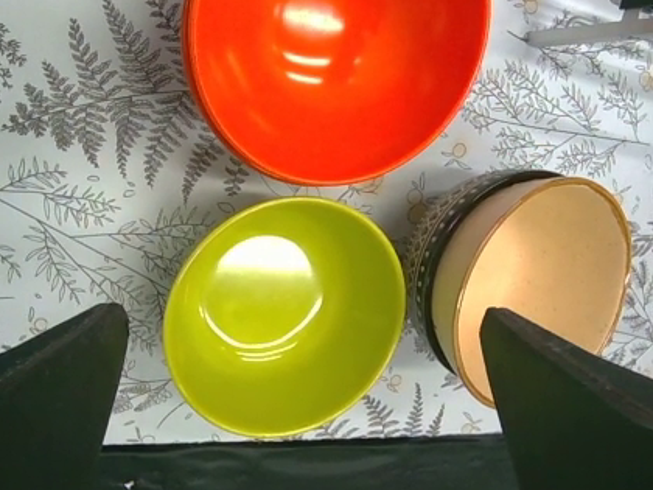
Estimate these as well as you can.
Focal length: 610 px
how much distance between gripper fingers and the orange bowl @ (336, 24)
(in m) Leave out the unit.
0.142
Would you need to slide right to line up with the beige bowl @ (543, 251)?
Yes
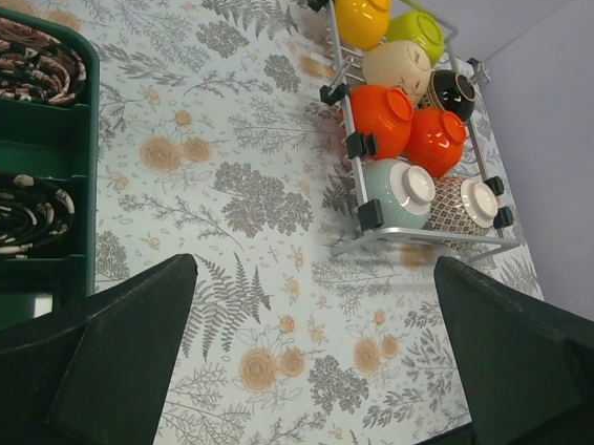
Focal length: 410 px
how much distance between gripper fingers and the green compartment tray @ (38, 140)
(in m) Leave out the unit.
0.316
